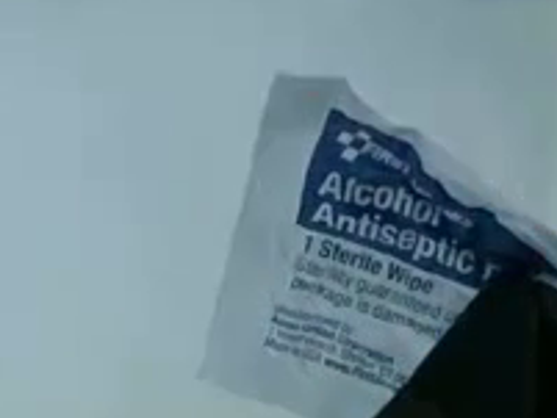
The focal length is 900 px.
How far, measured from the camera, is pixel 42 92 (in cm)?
22.2

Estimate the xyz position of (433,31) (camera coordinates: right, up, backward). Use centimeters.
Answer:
(3.5, 4.0, -19.9)

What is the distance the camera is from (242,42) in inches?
8.26

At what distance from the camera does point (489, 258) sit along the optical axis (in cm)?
10.6

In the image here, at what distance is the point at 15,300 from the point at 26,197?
27 mm

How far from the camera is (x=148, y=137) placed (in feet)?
0.721

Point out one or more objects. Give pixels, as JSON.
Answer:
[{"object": "alcohol antiseptic packet", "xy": [367, 272]}]

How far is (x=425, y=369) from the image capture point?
0.077 metres

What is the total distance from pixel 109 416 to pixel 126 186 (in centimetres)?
6.1

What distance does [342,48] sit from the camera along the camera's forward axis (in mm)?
205

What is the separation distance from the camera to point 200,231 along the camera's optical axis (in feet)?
0.734

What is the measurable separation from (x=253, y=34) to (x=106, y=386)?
0.319ft

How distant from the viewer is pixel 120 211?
226 millimetres

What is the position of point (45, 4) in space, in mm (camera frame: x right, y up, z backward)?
(-53, 48, -216)
